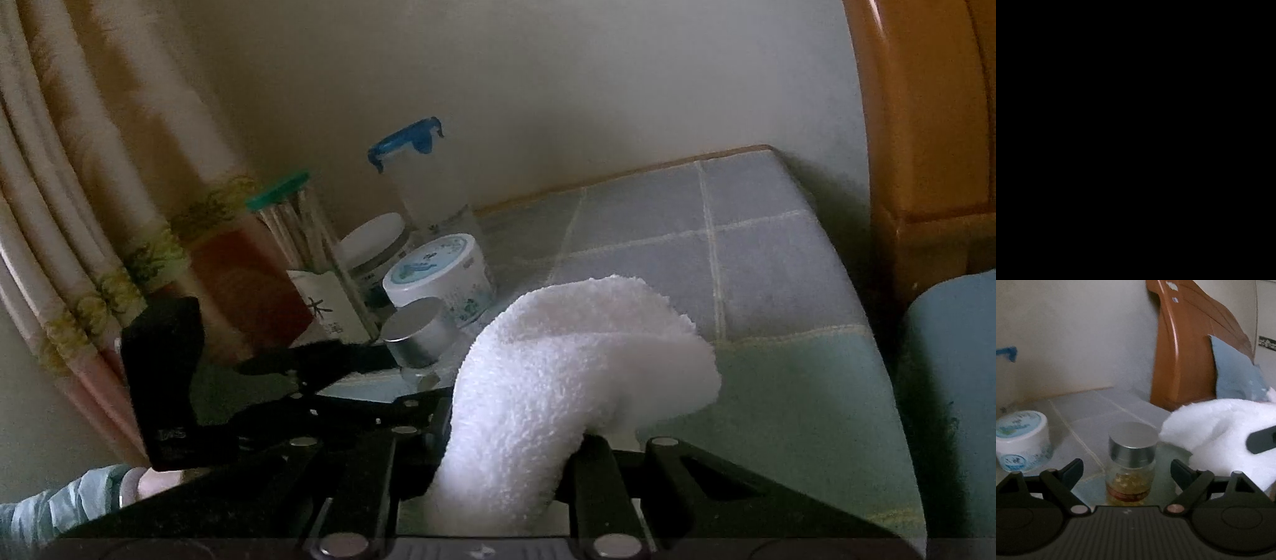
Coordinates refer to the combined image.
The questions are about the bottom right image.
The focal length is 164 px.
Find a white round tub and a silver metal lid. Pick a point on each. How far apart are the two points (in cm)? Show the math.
White round tub: at (1019, 439), depth ≈ 16.7 cm
Silver metal lid: at (1132, 461), depth ≈ 11.4 cm
Offset across the image ≈ 13.5 cm
Depth offset = 16.7 − 11.4 = 5.3 cm
Straight-line distance = √(offset across the image² + depth offset²) = √(13.5² + 5.3²) = 14.5 cm
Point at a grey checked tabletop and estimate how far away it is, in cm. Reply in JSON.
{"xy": [1107, 410], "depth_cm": 39.6}
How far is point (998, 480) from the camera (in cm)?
16.0
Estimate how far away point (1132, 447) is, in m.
0.11
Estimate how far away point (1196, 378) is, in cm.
55.7
